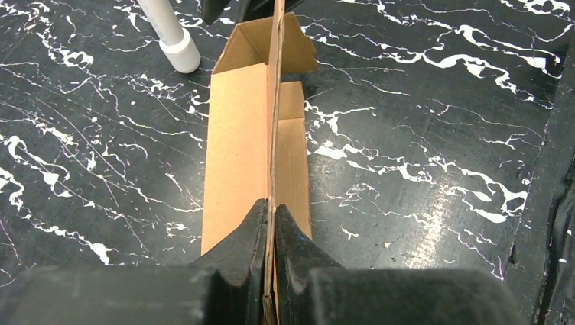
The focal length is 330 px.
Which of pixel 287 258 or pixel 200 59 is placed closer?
pixel 287 258

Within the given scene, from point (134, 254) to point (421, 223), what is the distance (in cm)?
27.6

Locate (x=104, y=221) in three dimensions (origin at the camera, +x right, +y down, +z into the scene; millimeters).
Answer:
(-188, 61, 331)

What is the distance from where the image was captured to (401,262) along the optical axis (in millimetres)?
294

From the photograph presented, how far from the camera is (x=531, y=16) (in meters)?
0.373

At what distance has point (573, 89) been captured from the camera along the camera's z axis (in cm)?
33.9

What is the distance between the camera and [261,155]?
235 millimetres

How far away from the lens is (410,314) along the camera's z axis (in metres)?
0.031

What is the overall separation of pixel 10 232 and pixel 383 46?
1.484ft

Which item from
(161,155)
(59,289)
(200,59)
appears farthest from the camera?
(200,59)

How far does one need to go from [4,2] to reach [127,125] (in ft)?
1.007

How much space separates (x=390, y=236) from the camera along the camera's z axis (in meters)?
0.302

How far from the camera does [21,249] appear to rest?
1.075 feet

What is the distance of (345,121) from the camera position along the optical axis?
1.140ft

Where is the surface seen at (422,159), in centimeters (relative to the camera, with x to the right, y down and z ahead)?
(13.1, -0.3, 32.6)

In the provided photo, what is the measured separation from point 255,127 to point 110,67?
0.876ft

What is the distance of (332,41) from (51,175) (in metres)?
0.351

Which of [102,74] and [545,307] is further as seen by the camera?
[102,74]

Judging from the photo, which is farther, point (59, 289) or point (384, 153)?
point (384, 153)

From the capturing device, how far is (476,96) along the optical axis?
13.55 inches

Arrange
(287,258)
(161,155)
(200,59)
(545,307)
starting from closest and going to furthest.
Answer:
1. (287,258)
2. (545,307)
3. (161,155)
4. (200,59)

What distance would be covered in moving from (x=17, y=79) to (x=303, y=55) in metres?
0.369

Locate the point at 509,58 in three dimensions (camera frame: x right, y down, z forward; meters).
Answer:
(0.236, -0.111, 0.357)
